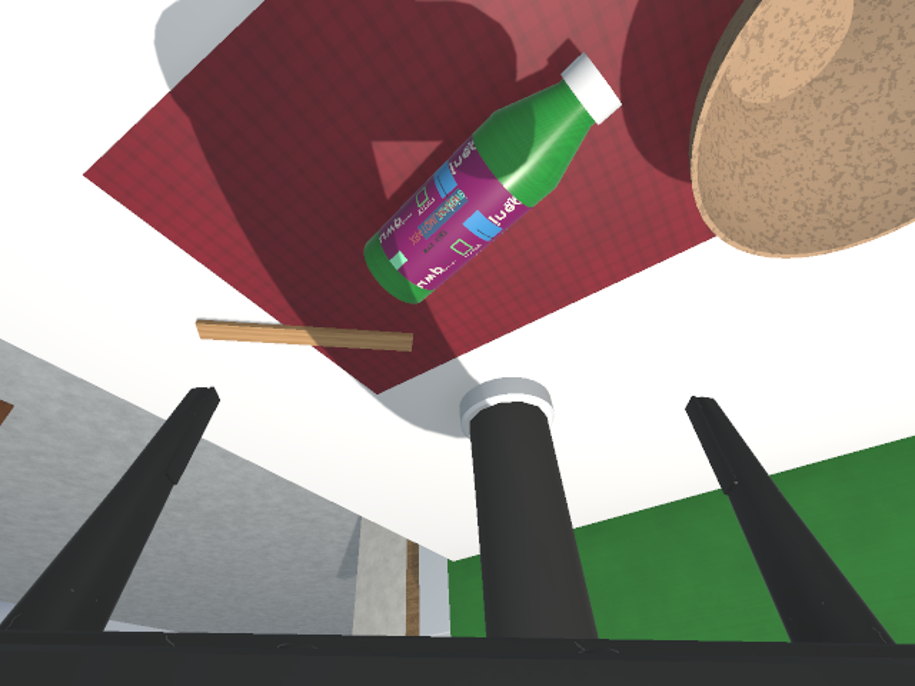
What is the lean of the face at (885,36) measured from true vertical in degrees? 36
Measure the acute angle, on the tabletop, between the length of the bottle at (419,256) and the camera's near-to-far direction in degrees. 48
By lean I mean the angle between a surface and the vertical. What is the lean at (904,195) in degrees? 22
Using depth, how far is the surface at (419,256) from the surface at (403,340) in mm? 124
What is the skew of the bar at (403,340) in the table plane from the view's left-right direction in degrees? 9
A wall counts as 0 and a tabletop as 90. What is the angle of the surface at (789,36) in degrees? 90
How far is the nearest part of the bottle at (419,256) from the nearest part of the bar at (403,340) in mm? 68
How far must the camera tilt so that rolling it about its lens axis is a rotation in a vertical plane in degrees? 43
